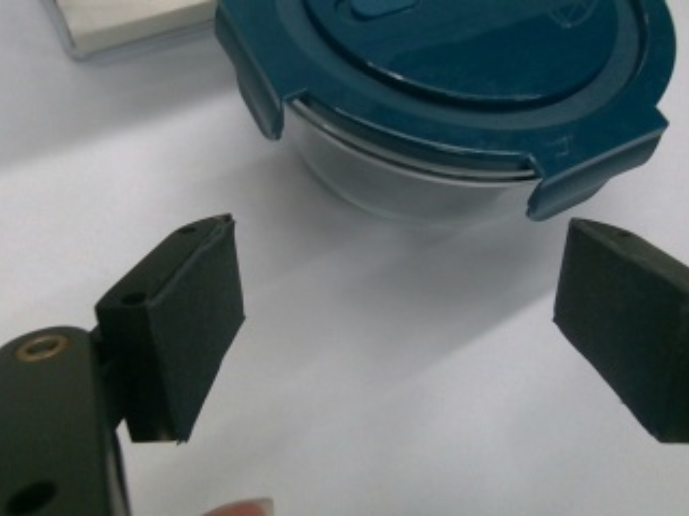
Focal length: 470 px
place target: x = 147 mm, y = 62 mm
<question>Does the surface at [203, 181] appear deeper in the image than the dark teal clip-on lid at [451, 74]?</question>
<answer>yes</answer>
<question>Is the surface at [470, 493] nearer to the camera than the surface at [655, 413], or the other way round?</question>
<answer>surface at [655, 413]</answer>
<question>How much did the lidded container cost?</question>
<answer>I can't tell its price from the photo.</answer>
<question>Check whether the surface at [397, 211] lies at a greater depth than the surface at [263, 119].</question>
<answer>yes</answer>
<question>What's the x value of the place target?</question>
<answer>147 mm</answer>
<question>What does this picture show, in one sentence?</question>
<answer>An open black gripper facing a clear container with a dark teal snap lid on a white surface.</answer>
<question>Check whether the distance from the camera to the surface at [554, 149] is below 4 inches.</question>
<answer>no</answer>
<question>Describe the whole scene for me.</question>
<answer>Two black gripper jaws are open over a white surface, with a clear round container with a dark teal clip-on lid just beyond them. Part of a pale, flat-sided object shows at the top left. A bit of a fingertip is visible at the bottom edge.</answer>
